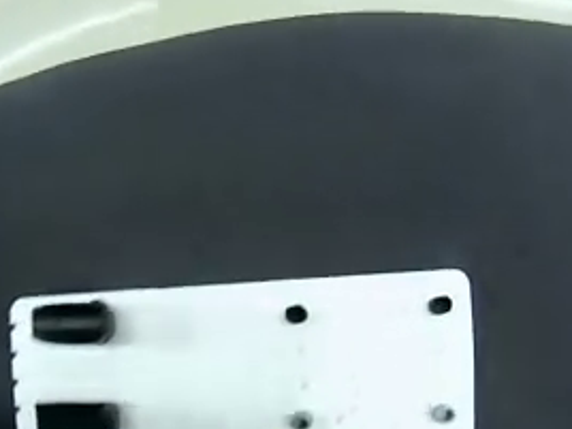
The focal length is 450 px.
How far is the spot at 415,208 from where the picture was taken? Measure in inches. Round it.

About 10 inches.

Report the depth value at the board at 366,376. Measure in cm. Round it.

About 23 centimetres.

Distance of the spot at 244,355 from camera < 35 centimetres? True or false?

True.

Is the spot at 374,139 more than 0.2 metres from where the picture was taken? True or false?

True.

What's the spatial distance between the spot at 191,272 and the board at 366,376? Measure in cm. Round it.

About 12 centimetres.

